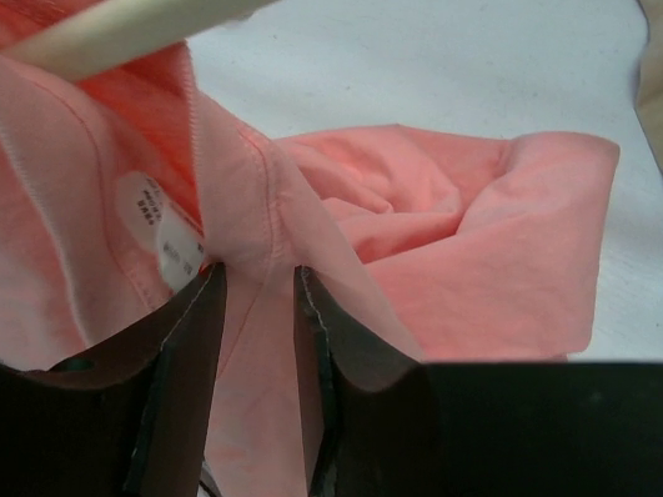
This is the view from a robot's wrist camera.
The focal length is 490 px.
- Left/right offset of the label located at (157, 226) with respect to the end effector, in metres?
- Close to 0.025 m to the left.
